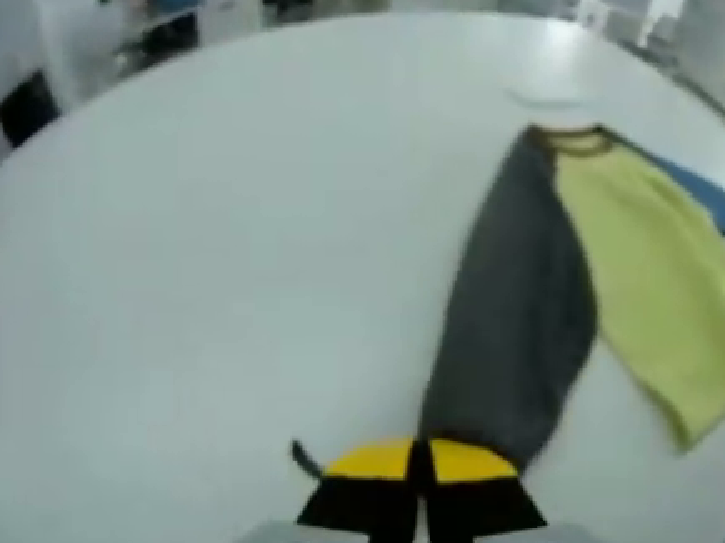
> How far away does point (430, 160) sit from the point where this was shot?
0.358 m
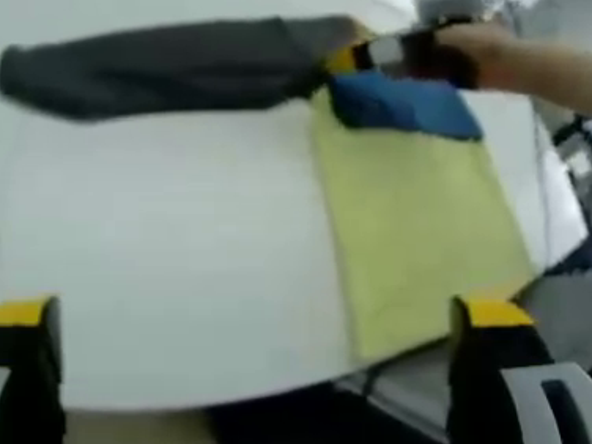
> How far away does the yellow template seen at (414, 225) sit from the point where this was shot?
0.335 m
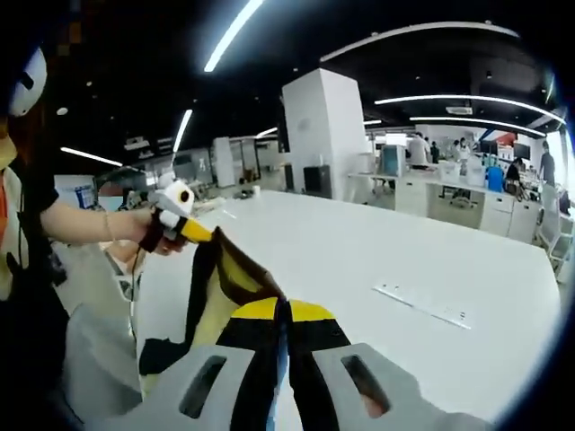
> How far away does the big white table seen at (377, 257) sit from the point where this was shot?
0.546 m
